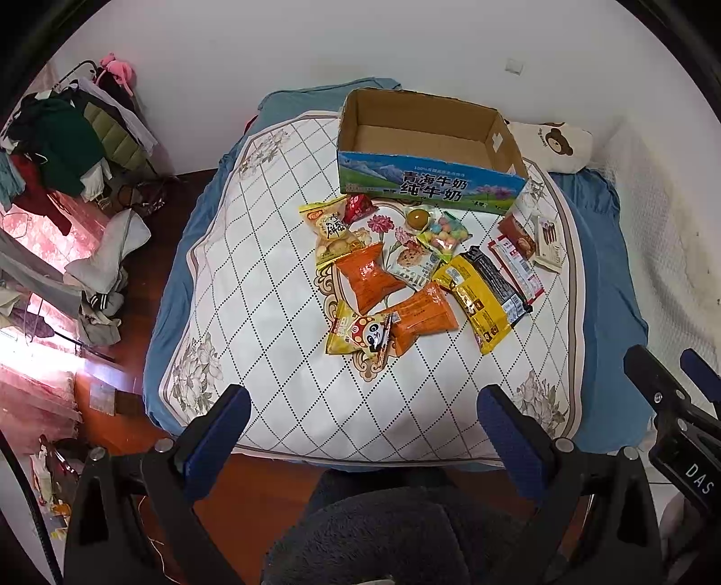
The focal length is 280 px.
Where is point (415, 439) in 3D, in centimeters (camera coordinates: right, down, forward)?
(8.7, 22.0, 40.7)

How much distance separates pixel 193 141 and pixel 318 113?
4.499 ft

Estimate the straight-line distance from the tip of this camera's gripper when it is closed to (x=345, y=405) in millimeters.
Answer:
298

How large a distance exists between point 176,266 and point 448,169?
880 millimetres

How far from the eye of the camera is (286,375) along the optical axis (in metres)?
0.41

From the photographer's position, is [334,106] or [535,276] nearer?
[535,276]

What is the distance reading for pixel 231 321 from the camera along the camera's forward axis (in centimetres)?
41.7

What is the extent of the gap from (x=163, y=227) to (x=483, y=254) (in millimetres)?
1958

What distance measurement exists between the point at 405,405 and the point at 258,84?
1.54 metres

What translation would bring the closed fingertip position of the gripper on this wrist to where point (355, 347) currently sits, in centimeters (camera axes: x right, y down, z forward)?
(-1.0, 2.8, 26.9)

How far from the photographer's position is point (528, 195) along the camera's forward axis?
50.4 cm

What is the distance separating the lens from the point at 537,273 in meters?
0.45

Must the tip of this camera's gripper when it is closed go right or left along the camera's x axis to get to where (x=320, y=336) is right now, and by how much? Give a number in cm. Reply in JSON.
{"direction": "left", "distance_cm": 6.4}

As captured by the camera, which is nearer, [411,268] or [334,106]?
[411,268]

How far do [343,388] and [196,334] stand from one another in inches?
10.89

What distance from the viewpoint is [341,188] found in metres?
0.46

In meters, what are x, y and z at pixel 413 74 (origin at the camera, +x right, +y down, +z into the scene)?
(0.240, -1.070, 0.933)

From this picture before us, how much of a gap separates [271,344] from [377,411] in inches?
7.64

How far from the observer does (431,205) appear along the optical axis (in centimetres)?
48.3

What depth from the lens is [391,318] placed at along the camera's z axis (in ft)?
1.38

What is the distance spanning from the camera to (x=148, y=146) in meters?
1.07

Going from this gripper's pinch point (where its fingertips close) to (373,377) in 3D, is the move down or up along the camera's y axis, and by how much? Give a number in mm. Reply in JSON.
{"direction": "down", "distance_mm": 76}

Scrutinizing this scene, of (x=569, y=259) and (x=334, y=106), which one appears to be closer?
(x=569, y=259)

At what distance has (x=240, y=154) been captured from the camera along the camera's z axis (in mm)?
640

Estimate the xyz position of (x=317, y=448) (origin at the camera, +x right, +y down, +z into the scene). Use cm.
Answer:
(-7.5, 24.1, 41.5)
